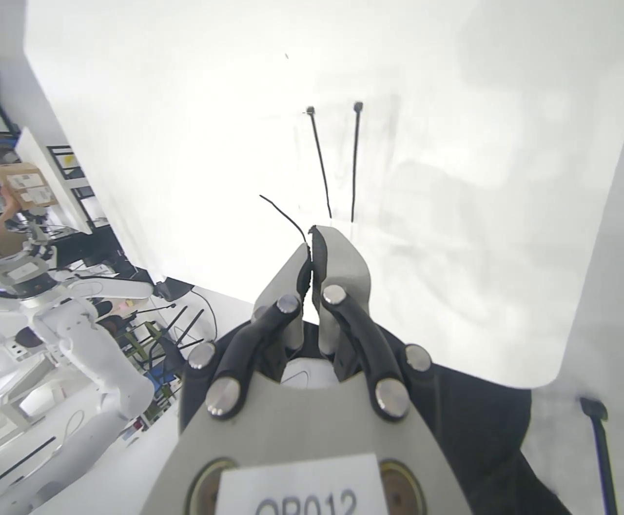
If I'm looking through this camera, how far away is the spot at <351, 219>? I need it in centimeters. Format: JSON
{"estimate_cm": 20.7}
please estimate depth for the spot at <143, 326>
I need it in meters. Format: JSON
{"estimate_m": 3.944}
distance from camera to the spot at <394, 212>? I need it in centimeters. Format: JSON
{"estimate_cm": 18.2}
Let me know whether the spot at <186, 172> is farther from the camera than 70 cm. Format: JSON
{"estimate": false}
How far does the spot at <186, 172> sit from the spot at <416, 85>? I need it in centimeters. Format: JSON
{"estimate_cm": 32.4}
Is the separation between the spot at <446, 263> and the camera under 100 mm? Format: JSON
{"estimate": false}
